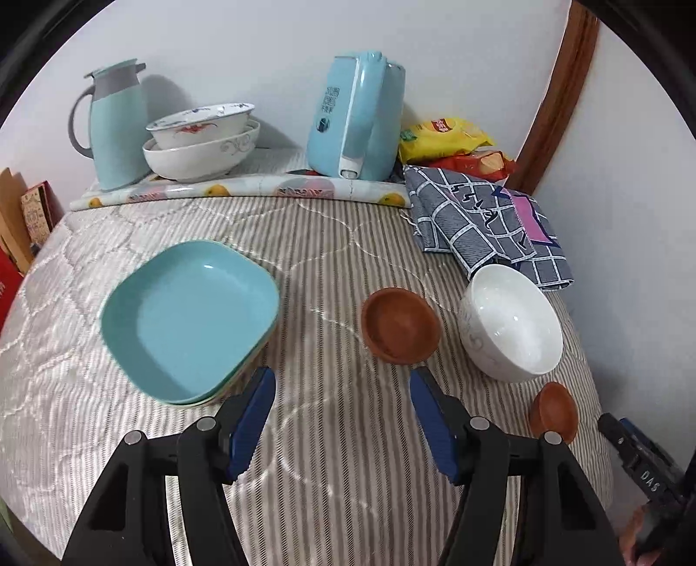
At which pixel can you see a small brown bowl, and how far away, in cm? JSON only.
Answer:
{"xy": [400, 325], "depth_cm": 24.0}

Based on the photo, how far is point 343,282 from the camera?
27.2 centimetres

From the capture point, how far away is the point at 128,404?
0.161 metres

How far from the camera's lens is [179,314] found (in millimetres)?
204

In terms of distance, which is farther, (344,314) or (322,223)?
(322,223)

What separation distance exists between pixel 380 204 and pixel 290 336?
235 mm

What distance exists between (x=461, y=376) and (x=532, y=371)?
0.072m

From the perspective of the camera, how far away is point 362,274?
11.16 inches

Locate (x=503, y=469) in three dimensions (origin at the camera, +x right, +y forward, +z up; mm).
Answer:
(43, 52, -45)

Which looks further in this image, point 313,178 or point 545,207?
point 545,207

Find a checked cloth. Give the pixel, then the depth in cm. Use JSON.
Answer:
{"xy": [483, 222], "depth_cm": 32.3}

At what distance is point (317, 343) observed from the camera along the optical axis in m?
0.229

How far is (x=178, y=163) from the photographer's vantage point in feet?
0.893

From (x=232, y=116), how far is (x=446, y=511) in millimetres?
499

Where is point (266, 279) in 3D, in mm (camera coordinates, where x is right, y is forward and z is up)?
(-64, 216, 19)

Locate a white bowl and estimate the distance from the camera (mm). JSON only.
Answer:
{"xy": [511, 322], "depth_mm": 249}

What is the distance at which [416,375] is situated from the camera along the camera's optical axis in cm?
10.6

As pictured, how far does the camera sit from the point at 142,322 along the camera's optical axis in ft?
0.614

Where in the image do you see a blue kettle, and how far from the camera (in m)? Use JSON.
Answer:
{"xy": [357, 117], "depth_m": 0.253}

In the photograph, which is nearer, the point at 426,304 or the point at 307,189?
the point at 426,304

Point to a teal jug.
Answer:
(115,126)

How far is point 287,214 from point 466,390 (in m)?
0.288
